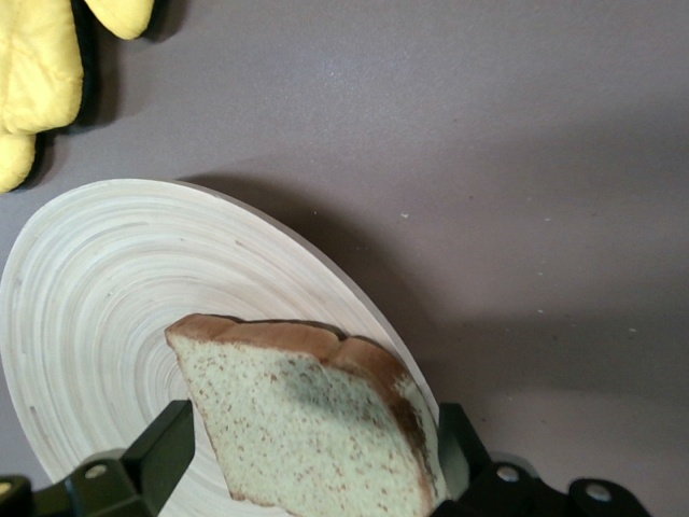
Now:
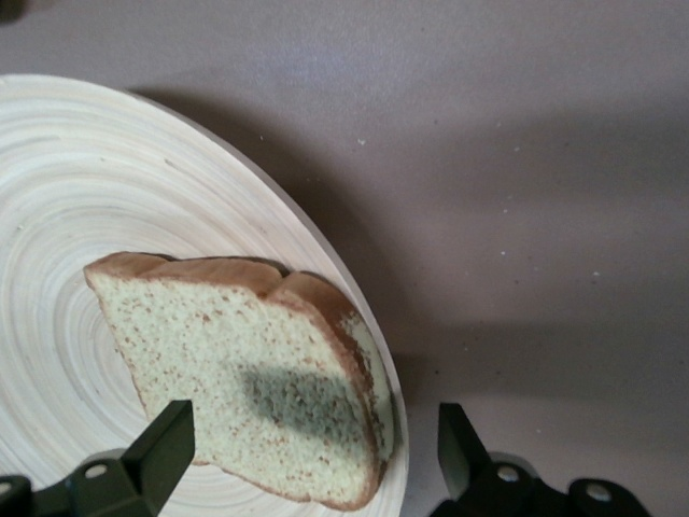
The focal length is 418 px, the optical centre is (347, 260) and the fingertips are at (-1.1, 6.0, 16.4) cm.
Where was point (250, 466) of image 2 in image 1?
[313, 510]
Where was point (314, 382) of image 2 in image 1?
[372, 437]
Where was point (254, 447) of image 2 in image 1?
[317, 492]
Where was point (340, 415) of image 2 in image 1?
[395, 467]
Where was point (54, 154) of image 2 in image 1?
[142, 236]
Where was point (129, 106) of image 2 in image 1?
[207, 201]
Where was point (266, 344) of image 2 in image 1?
[328, 402]
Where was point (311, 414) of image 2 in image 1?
[370, 464]
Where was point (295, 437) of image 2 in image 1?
[355, 485]
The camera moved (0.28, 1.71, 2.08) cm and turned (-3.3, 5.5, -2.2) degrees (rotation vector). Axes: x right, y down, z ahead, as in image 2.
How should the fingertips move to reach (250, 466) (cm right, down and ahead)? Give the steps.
Match in image 1: (313, 510)
Lens distortion: small
Without the rotation = (313, 510) rotated by (3.3, -5.5, 2.2) degrees = (265, 479)
Shift in x = 265 - 250 = 15 px
Pixels from centre = 265 - 347 = -82 px
Depth = (focal length * move right - pixels from centre * move ahead) / shift = (418 * 0.28 - (-82) * 2.08) / 15 = (117.04 - (-170.56)) / 15 = 287.6 / 15 = 19.2 cm
Right of the camera = (x - centre x) * depth / focal length = (250 - 347) * 19.2 / 418 = -4.5 cm
Down from the camera = (y - centre y) * depth / focal length = (466 - 260) * 19.2 / 418 = 9.5 cm
From the fingertips = (right, down, depth) - fingertips = (-4.5, 9.5, 19.2) - (-1.1, 6.0, 16.4) = (-3.4, 3.5, 2.8) cm
Would closing now pinch that exact spot? no
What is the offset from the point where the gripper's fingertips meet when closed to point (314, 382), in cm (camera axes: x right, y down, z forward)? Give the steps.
Match in image 1: (372, 437)
Lens distortion: small
Without the rotation = (372, 437) rotated by (3.3, -5.5, 2.2) degrees = (326, 409)
Shift in y = 409 - 382 = 27 px
Pixels from centre = 409 - 260 = 149 px
Depth = (focal length * move down - pixels from centre * move ahead) / shift = (418 * 1.71 - 149 * 2.08) / 27 = (714.78 - 309.92) / 27 = 404.86 / 27 = 15.0 cm
Right of the camera = (x - centre x) * depth / focal length = (314 - 347) * 15.0 / 418 = -1.2 cm
Down from the camera = (y - centre y) * depth / focal length = (382 - 260) * 15.0 / 418 = 4.4 cm
From the fingertips = (right, down, depth) - fingertips = (-1.2, 4.4, 15.0) - (-1.1, 6.0, 16.4) = (-0.1, -1.6, -1.4) cm
Would closing now pinch that exact spot? maybe
